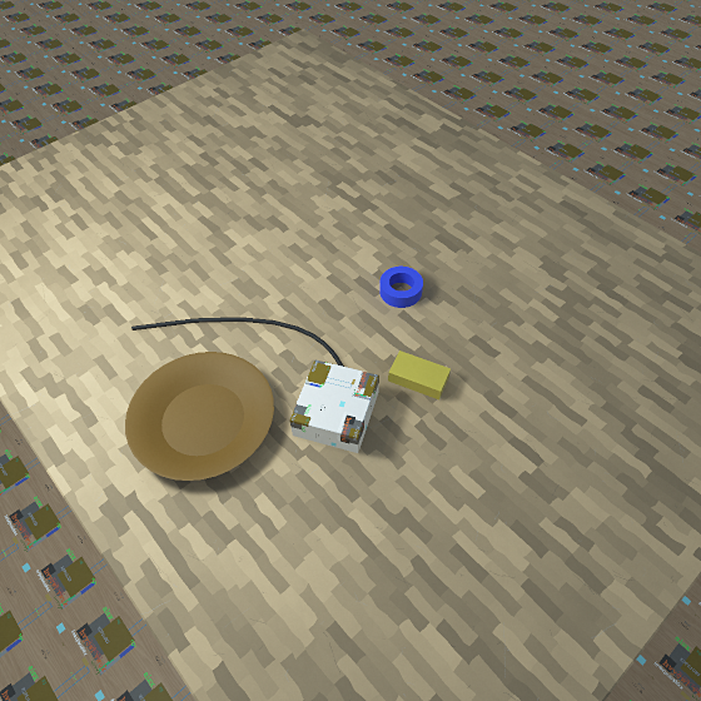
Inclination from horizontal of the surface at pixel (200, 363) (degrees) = 26
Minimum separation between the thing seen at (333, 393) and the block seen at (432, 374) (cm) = 1.9
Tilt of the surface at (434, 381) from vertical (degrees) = 89
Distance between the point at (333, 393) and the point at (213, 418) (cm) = 14.0
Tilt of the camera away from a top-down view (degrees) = 36
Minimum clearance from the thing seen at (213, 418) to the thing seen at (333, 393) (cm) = 2.2
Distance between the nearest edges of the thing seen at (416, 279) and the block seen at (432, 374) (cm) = 8.1
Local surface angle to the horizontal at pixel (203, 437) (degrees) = 0
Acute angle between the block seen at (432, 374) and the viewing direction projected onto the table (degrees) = 63
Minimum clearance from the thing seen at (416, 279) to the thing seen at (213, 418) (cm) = 18.9
